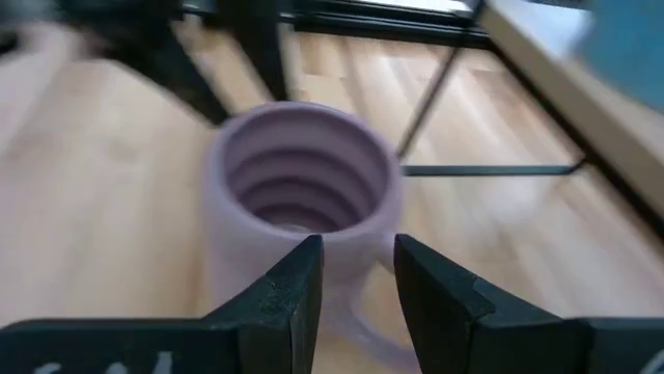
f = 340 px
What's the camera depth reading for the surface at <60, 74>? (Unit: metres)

0.306 meters

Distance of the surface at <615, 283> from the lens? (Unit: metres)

0.264 meters

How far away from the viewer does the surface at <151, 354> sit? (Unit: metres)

0.035 meters

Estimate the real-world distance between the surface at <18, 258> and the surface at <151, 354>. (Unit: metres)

0.230 meters

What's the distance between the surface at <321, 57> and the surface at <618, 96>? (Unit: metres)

0.327 meters

